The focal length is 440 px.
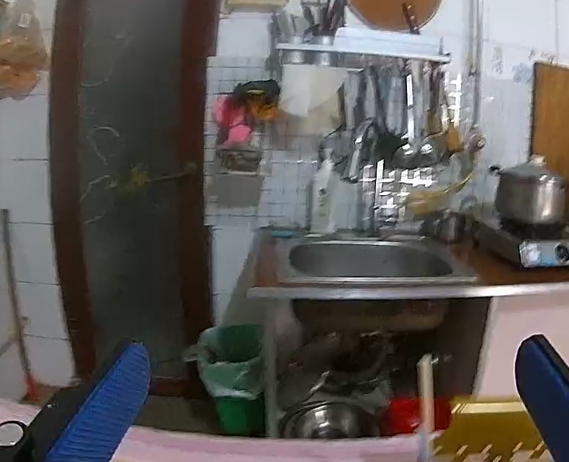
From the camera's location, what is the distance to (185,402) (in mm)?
1747

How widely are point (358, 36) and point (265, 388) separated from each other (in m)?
1.177

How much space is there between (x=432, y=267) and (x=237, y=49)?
0.968 metres

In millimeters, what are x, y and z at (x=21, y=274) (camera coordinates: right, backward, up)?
(-1115, -1643, -188)

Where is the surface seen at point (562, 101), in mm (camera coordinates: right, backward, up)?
(1098, -1473, 517)

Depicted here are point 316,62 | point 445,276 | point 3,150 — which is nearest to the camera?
point 445,276

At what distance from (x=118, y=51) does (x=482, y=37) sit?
1.354m

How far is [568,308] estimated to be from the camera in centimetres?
111.7

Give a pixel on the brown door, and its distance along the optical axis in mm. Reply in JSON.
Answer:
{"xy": [135, 147], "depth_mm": 1549}

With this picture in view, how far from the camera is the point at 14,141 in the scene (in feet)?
4.976

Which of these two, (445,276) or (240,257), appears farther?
(240,257)

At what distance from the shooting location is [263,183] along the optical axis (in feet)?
5.093

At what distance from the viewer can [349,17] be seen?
55.74 inches

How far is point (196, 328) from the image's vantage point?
66.67 inches

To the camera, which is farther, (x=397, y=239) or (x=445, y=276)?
(x=397, y=239)

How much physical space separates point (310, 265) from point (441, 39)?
0.959m

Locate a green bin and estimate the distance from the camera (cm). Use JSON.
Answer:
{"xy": [232, 371], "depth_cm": 130.0}

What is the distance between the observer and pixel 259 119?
1.437m

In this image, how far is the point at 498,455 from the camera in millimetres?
320
